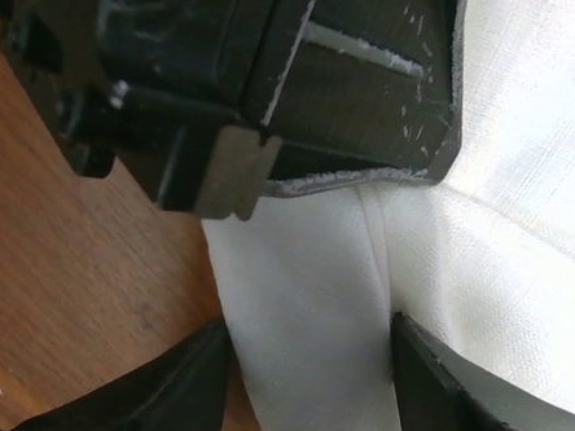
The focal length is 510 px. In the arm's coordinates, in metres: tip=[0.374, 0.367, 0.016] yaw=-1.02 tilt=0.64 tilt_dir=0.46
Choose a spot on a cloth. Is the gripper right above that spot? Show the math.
Cloth: pixel (557, 260)
Spot straight below the gripper: (308, 326)
Offset right in the picture ≈ 0.074 m
Offset up in the picture ≈ 0.019 m
Picture right, in the arm's axes = (cos(yaw), sin(yaw)) = (cos(-1.02), sin(-1.02)) = (0.523, -0.852)
Picture up, in the arm's axes = (-sin(yaw), cos(yaw)) = (0.852, 0.523)
Move = offset right · picture right + offset up · picture up = 0.074 · (0.523, -0.852) + 0.019 · (0.852, 0.523) = (0.055, -0.053) m
Goal = tip + move = (0.374, 0.367) + (0.055, -0.053) = (0.429, 0.314) m
Length of the move = √(0.055² + (-0.053)²) = 0.076 m
Lined up (within 0.02 m)? 0.076 ≥ 0.02, so no
